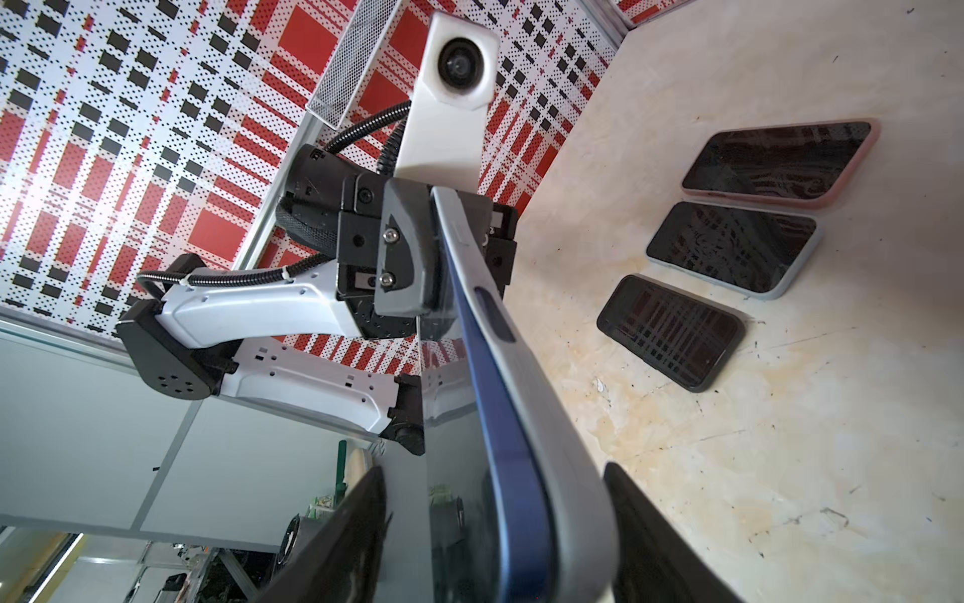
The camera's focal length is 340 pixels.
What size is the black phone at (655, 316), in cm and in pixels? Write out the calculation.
Physical span ~ 14.2 cm
Endpoints: (615, 290), (724, 361)
Span in pixels = sqrt((724 - 615)**2 + (361 - 290)**2) = 130 px
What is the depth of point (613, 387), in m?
0.38
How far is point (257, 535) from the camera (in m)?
0.86
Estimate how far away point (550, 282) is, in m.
0.55
